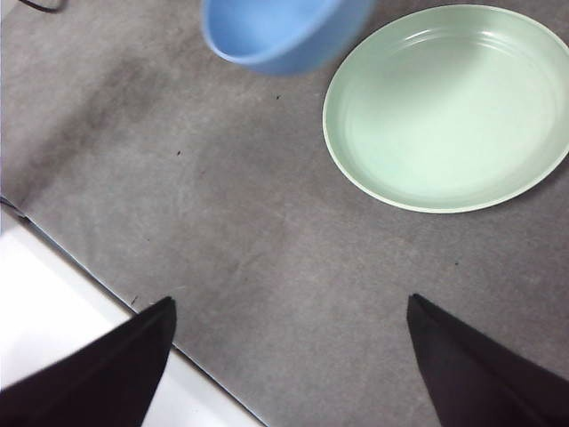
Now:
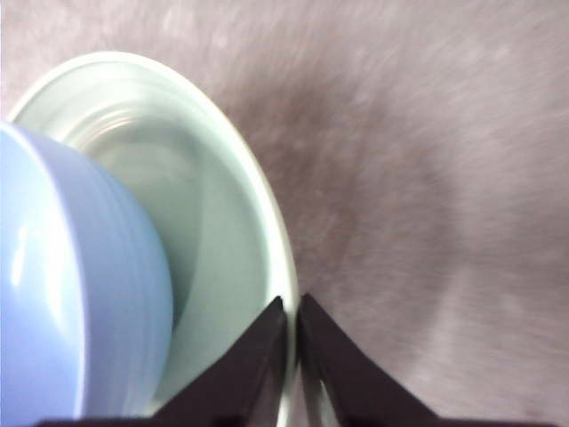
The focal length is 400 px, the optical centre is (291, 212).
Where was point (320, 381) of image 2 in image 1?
on the gripper
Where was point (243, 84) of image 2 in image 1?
out of view
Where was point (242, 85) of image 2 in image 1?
out of view
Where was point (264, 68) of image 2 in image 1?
out of view
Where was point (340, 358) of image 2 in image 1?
on the gripper
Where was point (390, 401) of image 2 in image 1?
on the gripper
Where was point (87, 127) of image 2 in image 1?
out of view
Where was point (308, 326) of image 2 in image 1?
on the gripper
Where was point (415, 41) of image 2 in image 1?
out of view
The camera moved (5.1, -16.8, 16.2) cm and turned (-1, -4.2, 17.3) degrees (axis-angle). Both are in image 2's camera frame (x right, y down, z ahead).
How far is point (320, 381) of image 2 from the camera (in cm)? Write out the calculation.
Match in image 1: it moves with the camera, so can't triangulate
Estimated depth ≈ 8.7 cm
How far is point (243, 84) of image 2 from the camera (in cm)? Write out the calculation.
Match in image 1: out of view, so can't triangulate
Estimated depth ≈ 27.1 cm
